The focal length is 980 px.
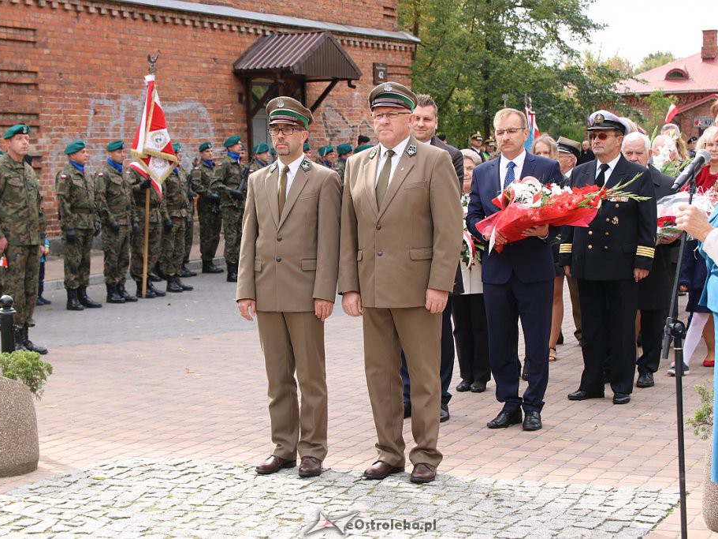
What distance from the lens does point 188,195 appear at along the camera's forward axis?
17368mm

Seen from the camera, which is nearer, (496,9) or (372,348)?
(372,348)

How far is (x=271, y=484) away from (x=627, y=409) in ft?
10.5

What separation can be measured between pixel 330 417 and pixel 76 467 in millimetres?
2059

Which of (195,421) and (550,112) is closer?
(195,421)

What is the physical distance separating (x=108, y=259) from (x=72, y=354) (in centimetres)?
393

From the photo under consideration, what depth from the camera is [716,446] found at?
13.2 ft

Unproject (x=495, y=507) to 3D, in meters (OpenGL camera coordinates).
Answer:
(0.72, -1.26, -5.14)

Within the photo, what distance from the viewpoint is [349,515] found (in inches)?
200

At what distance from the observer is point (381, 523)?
4945 millimetres

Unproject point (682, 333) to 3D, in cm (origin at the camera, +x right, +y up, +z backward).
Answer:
(136, -27, -410)

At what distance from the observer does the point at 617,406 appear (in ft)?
25.2

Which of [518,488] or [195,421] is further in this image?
[195,421]

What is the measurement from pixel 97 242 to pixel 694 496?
1557 centimetres

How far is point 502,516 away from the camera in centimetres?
499

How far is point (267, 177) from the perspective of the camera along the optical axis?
6.09 metres

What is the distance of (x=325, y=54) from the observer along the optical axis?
21.6 metres

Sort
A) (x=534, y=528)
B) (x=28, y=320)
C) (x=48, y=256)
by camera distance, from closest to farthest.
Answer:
(x=534, y=528)
(x=28, y=320)
(x=48, y=256)

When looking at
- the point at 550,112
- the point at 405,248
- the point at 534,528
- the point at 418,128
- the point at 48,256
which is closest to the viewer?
the point at 534,528

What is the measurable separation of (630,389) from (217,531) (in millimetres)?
4096

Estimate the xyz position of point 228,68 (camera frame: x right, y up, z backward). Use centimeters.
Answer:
(-287, 442, -2144)

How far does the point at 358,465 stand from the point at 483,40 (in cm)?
2692

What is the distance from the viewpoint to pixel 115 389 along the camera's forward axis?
8626 millimetres
